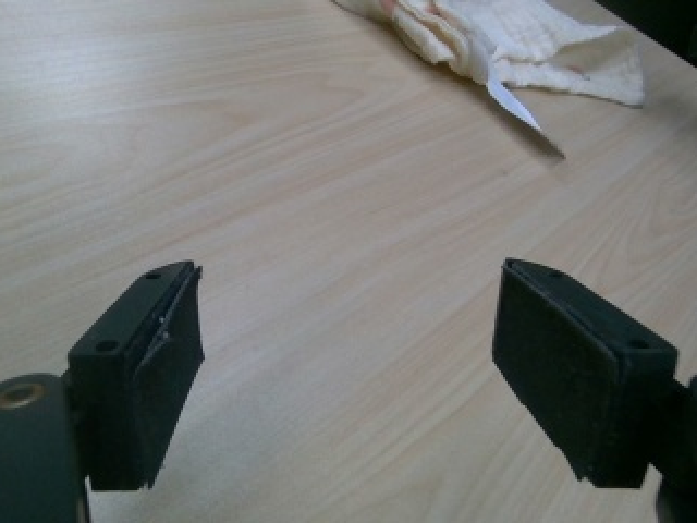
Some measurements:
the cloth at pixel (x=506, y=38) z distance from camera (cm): 38.2
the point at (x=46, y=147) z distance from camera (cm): 17.8
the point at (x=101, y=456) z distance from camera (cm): 6.7
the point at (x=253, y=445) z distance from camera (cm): 14.4
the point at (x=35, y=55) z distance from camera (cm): 20.4
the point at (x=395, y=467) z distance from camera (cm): 15.8
